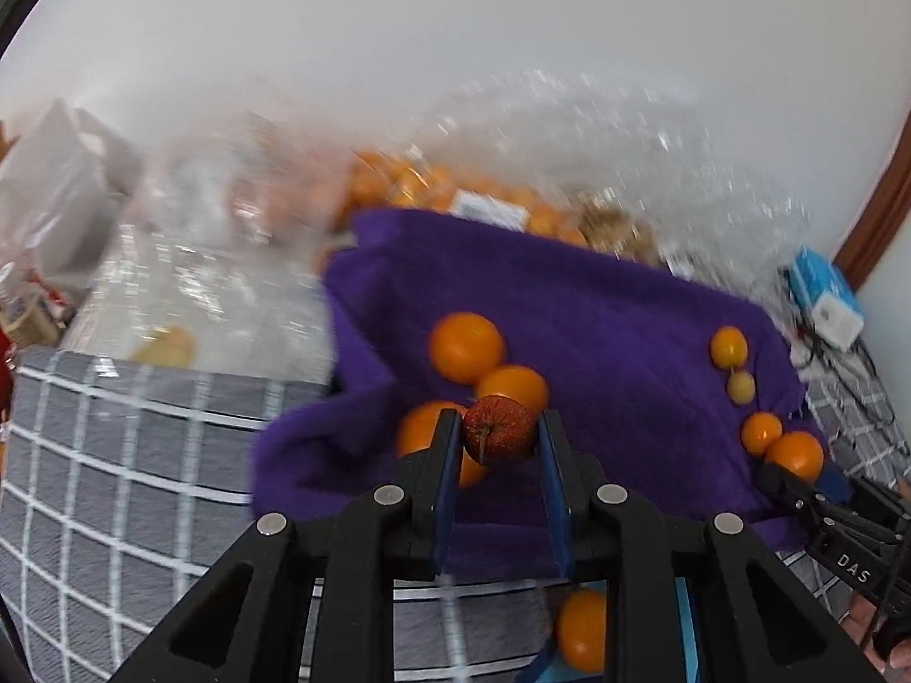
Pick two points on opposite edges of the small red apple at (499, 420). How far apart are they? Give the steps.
Physical size ≈ 2.0 cm
Opposite edges: (494, 465), (503, 396)
Apparent size = √((503 − 494)² + (465 − 396)²) = 70 px
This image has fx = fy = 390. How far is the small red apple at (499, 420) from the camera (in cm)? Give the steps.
Distance = focal length × physical size ÷ apparent size = 390 × 2.0 ÷ 70 = 11.1 cm
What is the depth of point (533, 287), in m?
0.276
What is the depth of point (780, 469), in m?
0.172
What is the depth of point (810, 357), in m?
0.335
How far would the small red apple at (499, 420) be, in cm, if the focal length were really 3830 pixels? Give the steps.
Distance = focal length × physical size ÷ apparent size = 3830 × 2.0 ÷ 70 = 109.4 cm
